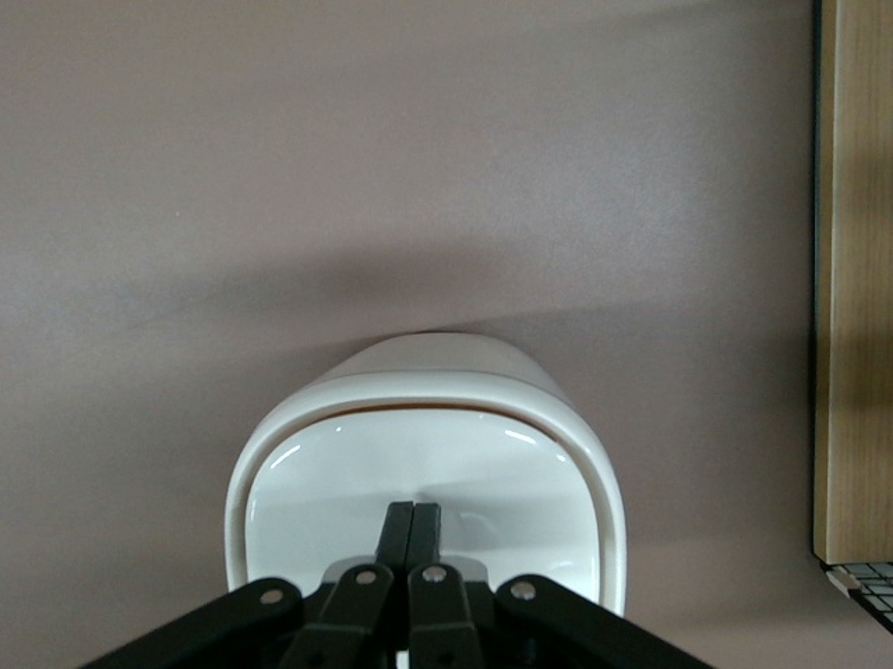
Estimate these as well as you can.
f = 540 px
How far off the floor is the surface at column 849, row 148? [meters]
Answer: Its height is 0.016 m.
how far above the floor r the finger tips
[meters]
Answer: I'd estimate 0.148 m.
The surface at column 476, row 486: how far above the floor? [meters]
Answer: It's 0.135 m up.
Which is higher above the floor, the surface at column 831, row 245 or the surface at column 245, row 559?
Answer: The surface at column 245, row 559 is higher.
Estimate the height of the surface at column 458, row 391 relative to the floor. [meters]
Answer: Its height is 0.130 m.
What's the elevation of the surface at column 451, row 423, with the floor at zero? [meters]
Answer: It's 0.135 m up.
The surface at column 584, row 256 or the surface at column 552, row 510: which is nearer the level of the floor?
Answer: It's the surface at column 584, row 256.
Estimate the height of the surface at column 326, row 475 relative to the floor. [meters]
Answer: It's 0.135 m up.
